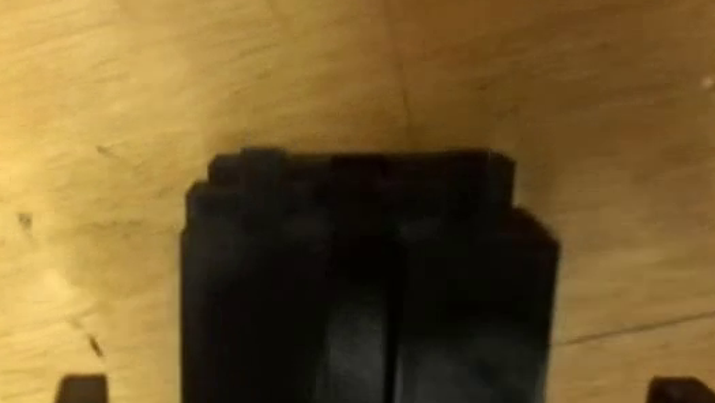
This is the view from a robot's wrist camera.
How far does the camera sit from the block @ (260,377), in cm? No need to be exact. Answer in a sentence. The camera sees the block @ (260,377) at a depth of 19 cm.
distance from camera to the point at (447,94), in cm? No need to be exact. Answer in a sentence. Measured from the camera, the point at (447,94) is 24 cm away.
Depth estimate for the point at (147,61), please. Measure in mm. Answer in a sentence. In camera coordinates, the point at (147,61) has a depth of 234 mm.
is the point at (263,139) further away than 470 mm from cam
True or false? false
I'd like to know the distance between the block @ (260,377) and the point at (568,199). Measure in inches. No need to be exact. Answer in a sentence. The direct distance between the block @ (260,377) and the point at (568,199) works out to 4 in.
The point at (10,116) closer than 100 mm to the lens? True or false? false
